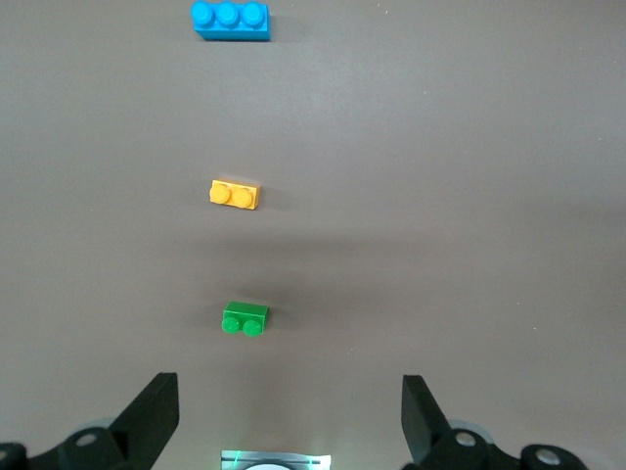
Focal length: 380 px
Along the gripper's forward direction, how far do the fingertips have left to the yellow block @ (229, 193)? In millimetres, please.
roughly 373 millimetres
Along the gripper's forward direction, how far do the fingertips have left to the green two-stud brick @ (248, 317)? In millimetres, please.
roughly 402 millimetres
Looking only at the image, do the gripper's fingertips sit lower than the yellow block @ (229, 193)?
yes
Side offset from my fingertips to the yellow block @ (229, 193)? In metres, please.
left by 0.111 metres
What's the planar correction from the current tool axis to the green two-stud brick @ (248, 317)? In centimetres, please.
left by 9.2 centimetres, then down by 9.2 centimetres
